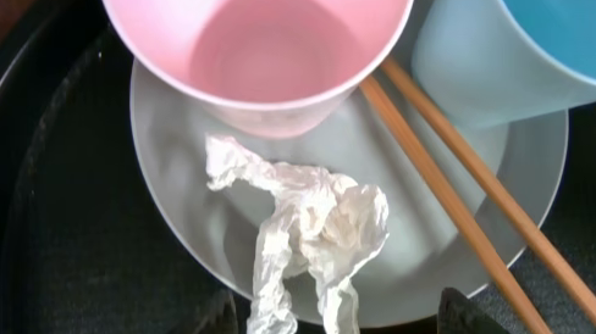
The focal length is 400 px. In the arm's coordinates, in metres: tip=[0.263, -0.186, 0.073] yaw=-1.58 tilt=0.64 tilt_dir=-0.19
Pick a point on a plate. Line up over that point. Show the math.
Plate: pixel (425, 262)
Where the gripper would land: (321, 289)
Error right in the image ~ 0.051 m
Error up in the image ~ 0.007 m
Image right, in the arm's axes = (cos(yaw), sin(yaw)) = (cos(-1.58), sin(-1.58)) = (-0.009, -1.000)
Image up, in the arm's axes = (-sin(yaw), cos(yaw)) = (1.000, -0.009)
Move = error right * image right + error up * image up = 0.051 * (-0.009, -1.000) + 0.007 * (1.000, -0.009) = (0.007, -0.051) m
Goal = tip + move = (0.263, -0.186) + (0.007, -0.051) = (0.270, -0.237) m
Distance to move = sqrt(0.007**2 + (-0.051)**2) = 0.051 m
Lined up before moving (within 0.02 m)? 0.051 >= 0.02, so no
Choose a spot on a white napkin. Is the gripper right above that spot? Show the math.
White napkin: pixel (321, 234)
Where the gripper would land: (321, 289)
Error right in the image ~ 0.000 m
Error up in the image ~ 0.019 m
Image right, in the arm's axes = (cos(yaw), sin(yaw)) = (cos(-1.58), sin(-1.58)) = (-0.009, -1.000)
Image up, in the arm's axes = (-sin(yaw), cos(yaw)) = (1.000, -0.009)
Move = error right * image right + error up * image up = 0.000 * (-0.009, -1.000) + 0.019 * (1.000, -0.009) = (0.019, 0.000) m
Goal = tip + move = (0.263, -0.186) + (0.019, 0.000) = (0.282, -0.186) m
Distance to move = sqrt(0.019**2 + 0.000**2) = 0.019 m
Lined up (within 0.02 m)? 0.019 < 0.02, so yes
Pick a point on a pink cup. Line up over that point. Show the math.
Pink cup: pixel (261, 28)
Where the gripper would land: (321, 289)
Error right in the image ~ -0.026 m
Error up in the image ~ 0.112 m
Image right, in the arm's axes = (cos(yaw), sin(yaw)) = (cos(-1.58), sin(-1.58)) = (-0.009, -1.000)
Image up, in the arm's axes = (-sin(yaw), cos(yaw)) = (1.000, -0.009)
Move = error right * image right + error up * image up = -0.026 * (-0.009, -1.000) + 0.112 * (1.000, -0.009) = (0.112, 0.025) m
Goal = tip + move = (0.263, -0.186) + (0.112, 0.025) = (0.375, -0.161) m
Distance to move = sqrt(0.112**2 + 0.025**2) = 0.115 m
Lined up before moving (within 0.02 m)? 0.115 >= 0.02, so no
